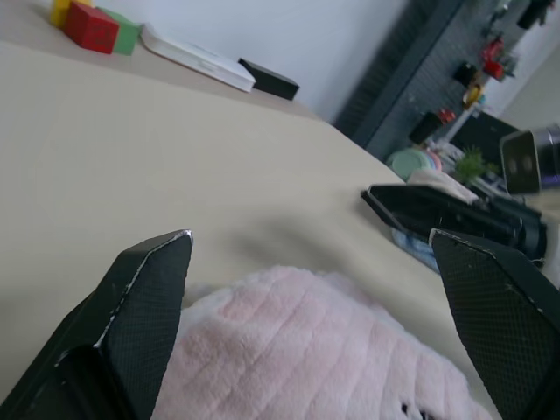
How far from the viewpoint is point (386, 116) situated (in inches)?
44.95

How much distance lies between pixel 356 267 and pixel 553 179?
0.15 metres

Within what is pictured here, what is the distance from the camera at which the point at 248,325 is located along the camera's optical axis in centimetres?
12.9

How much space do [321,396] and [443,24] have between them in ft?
4.10

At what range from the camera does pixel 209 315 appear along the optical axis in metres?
0.13

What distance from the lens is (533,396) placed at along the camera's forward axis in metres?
0.06

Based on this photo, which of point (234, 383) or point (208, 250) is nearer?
point (234, 383)

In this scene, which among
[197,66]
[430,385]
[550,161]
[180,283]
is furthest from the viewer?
[197,66]

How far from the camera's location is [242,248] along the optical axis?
0.772 feet

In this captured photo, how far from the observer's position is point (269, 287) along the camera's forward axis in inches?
6.08

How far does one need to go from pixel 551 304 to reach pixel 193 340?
0.334ft

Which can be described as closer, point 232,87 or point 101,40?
point 101,40

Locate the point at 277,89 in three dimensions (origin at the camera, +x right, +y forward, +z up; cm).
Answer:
(-0.3, 77.8, 27.6)

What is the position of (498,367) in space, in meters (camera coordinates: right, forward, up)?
(0.046, 0.071, -0.033)

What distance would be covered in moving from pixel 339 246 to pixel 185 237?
235 mm

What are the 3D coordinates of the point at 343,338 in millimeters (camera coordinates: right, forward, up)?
(28, 150, -56)

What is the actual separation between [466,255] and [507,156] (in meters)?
0.18

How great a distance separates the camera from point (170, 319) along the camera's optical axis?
0.08 metres

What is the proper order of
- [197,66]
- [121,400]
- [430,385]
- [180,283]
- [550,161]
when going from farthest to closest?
[197,66] → [550,161] → [430,385] → [180,283] → [121,400]

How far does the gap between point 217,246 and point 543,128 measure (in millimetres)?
213

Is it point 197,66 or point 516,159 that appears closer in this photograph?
point 516,159

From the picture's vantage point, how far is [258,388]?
11.2 centimetres

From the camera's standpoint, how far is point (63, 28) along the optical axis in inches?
16.35
